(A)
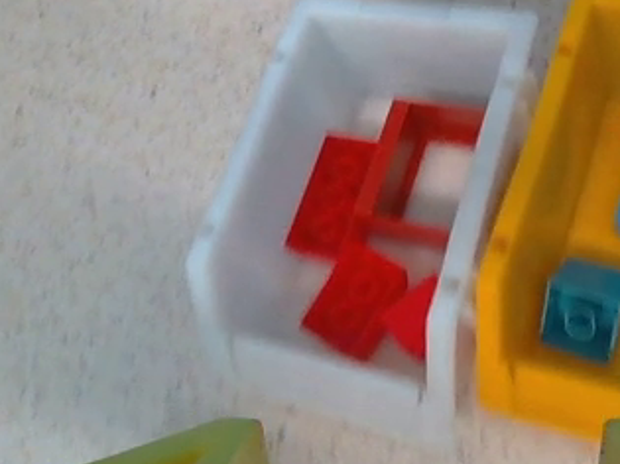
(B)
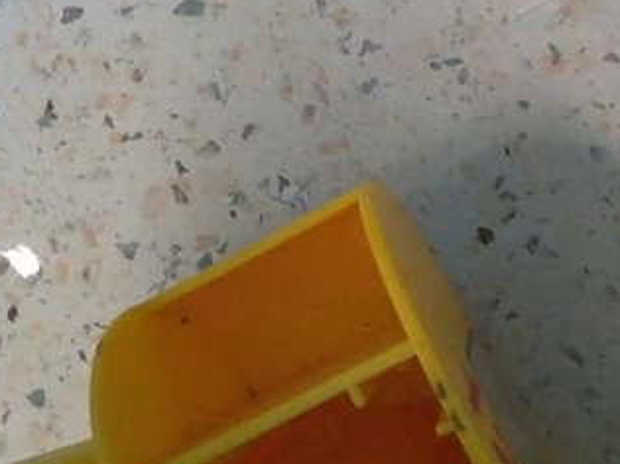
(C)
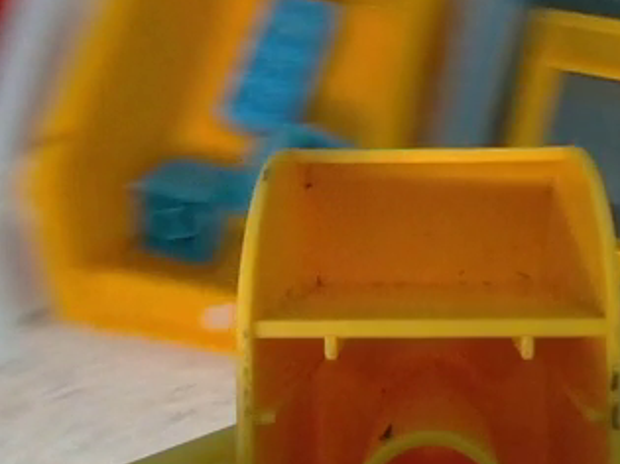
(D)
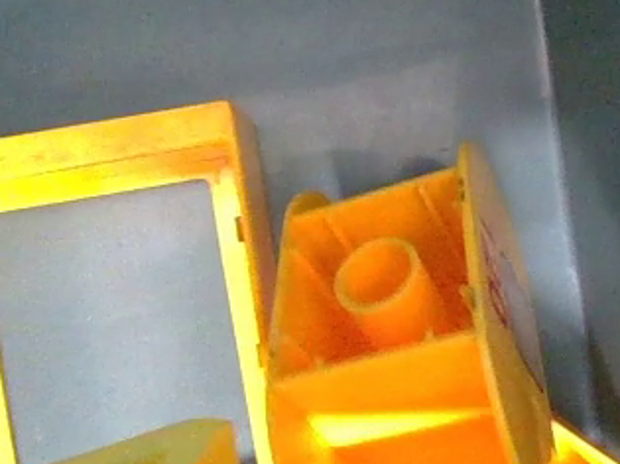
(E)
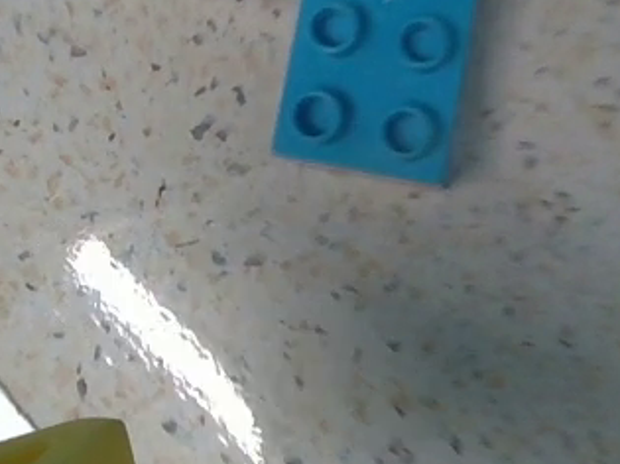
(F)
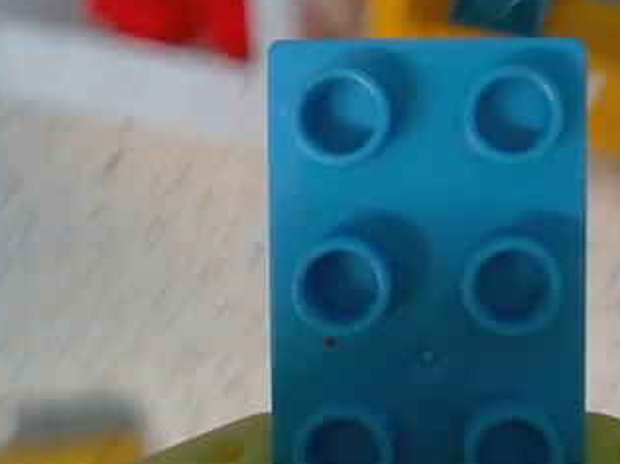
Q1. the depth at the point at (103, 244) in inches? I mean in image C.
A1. 12.0 inches

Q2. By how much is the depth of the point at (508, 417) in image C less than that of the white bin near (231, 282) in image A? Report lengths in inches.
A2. 10.2 inches

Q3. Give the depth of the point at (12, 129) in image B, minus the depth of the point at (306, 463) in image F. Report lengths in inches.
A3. 1.8 inches

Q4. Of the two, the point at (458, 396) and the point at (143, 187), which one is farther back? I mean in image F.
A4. The point at (143, 187)

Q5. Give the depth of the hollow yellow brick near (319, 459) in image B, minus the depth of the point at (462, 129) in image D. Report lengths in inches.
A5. -3.1 inches

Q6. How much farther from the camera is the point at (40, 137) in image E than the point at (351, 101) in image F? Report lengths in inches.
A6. 3.8 inches

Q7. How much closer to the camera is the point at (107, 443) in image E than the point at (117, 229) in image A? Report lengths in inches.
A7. 14.6 inches

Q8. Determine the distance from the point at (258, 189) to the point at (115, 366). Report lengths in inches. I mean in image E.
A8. 1.8 inches

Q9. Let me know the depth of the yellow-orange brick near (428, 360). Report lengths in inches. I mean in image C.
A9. 3.8 inches

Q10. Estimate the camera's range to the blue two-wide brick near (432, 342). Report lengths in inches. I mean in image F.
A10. 2.9 inches

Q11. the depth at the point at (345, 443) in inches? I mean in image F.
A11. 3.0 inches

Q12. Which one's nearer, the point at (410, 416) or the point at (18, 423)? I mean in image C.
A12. The point at (410, 416)

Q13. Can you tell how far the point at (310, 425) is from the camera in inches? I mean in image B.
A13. 2.9 inches

